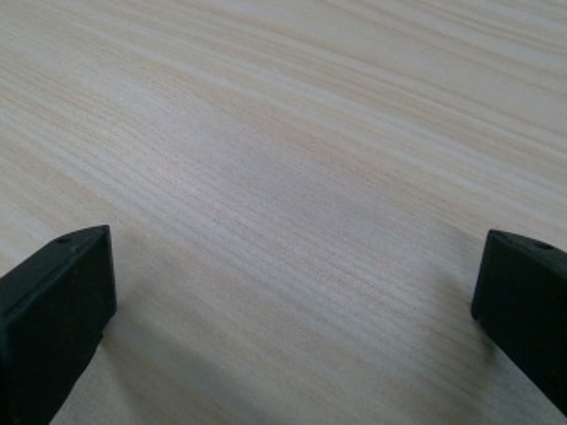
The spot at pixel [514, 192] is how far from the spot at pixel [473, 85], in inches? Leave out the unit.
1.7
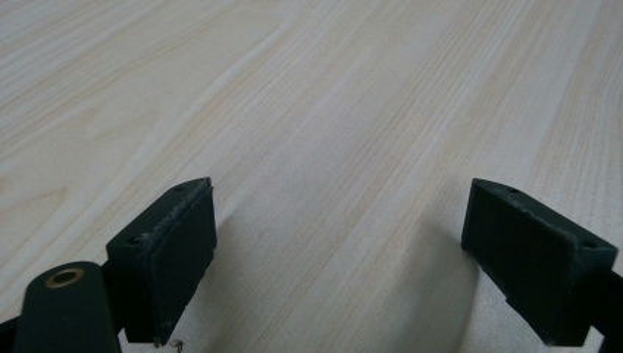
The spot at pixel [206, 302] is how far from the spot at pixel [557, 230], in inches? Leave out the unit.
3.6
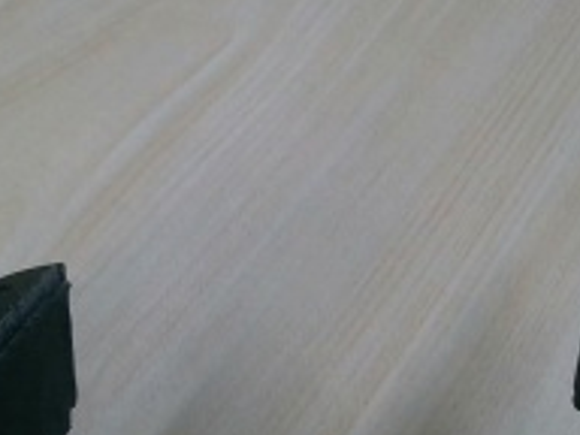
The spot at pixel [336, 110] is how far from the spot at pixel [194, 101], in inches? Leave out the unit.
1.4
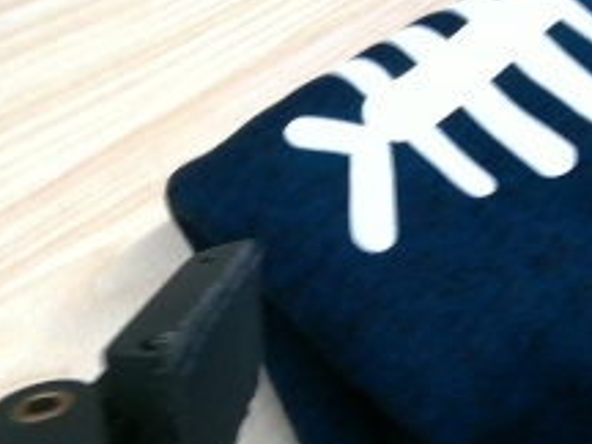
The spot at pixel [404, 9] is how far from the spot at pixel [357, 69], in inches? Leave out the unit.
4.0
